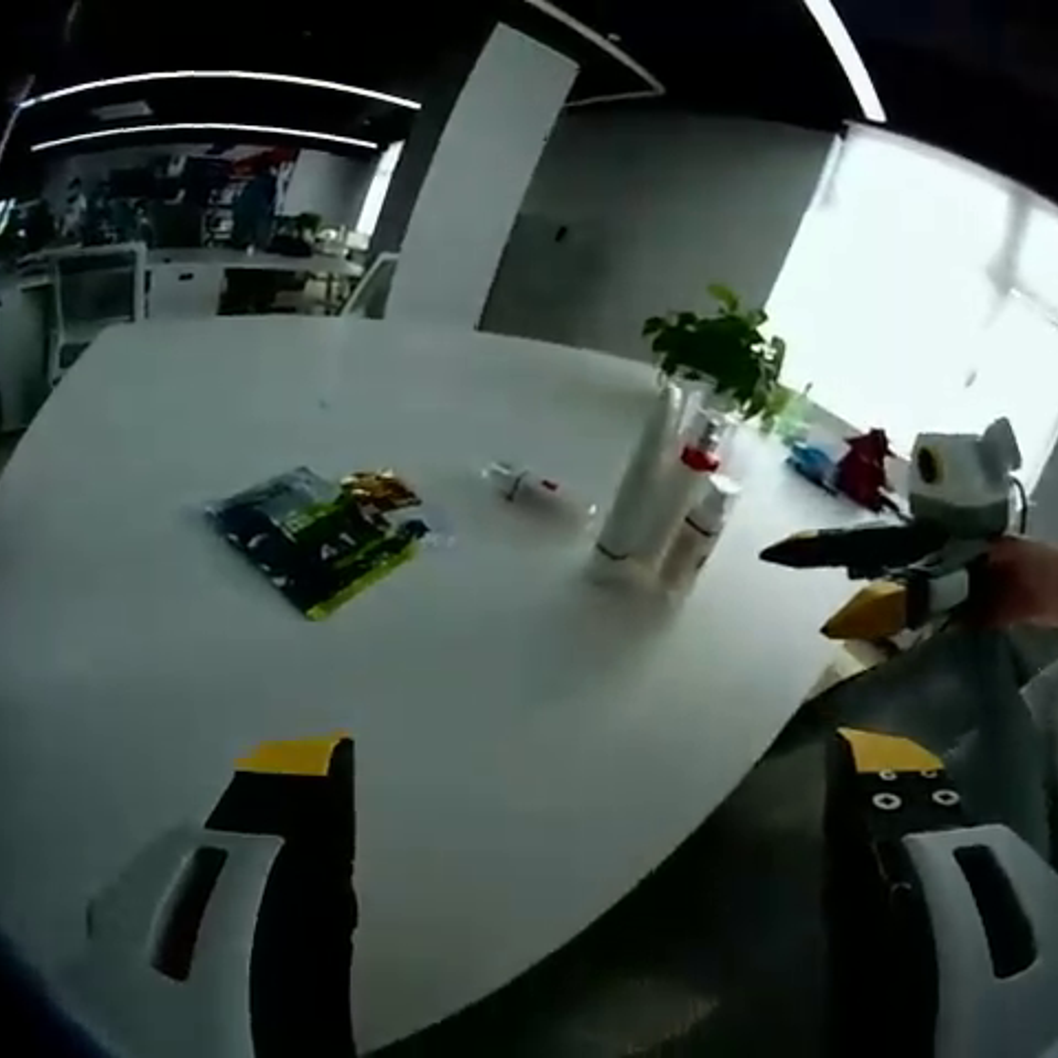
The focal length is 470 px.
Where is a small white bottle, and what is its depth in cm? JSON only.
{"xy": [702, 527], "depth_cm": 37.4}
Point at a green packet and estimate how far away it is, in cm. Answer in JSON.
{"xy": [325, 538], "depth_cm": 32.0}
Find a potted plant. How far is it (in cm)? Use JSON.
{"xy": [721, 347], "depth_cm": 105.2}
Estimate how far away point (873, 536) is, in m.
0.288
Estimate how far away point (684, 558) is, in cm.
38.9
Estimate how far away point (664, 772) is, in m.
0.258
